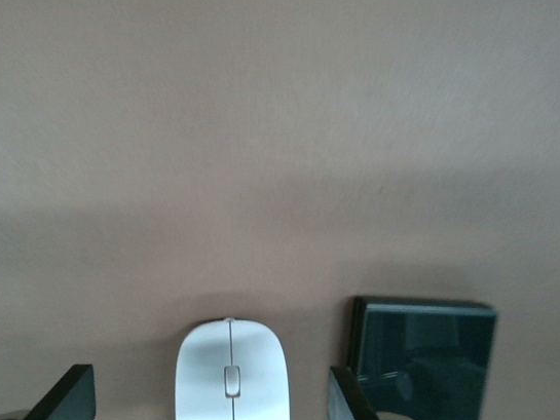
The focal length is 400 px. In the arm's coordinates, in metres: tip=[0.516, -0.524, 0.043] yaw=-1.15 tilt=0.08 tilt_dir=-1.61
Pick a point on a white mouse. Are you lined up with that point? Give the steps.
White mouse: at (233, 405)
Where the gripper would land: (211, 358)
Error right in the image ≈ 0.011 m
Error up in the image ≈ -0.022 m
Image right, in the arm's axes = (cos(yaw), sin(yaw)) = (cos(-1.15), sin(-1.15)) = (0.408, -0.913)
Image up, in the arm's axes = (-sin(yaw), cos(yaw)) = (0.913, 0.408)
Move = error right * image right + error up * image up = 0.011 * (0.408, -0.913) + (-0.022) * (0.913, 0.408) = (-0.016, -0.019) m
Target = tip + move = (0.516, -0.524) + (-0.016, -0.019) = (0.500, -0.543) m
Length of the move = sqrt((-0.016)^2 + (-0.019)^2) = 0.025 m
Lined up (within 0.02 m)? 0.025 >= 0.02, so no
